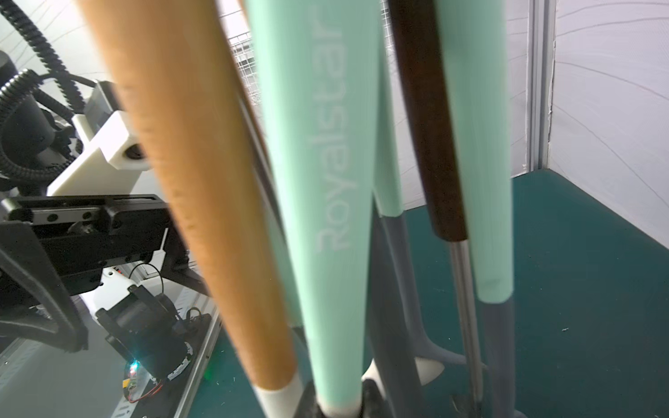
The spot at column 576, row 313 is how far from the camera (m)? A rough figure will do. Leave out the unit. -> 0.39
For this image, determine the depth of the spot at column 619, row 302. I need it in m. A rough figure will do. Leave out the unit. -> 0.39
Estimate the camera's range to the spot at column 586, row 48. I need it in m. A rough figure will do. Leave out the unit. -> 0.51
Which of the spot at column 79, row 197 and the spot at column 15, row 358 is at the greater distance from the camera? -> spot at column 15, row 358
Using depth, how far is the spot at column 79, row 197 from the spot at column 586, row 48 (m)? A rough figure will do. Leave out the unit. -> 0.70
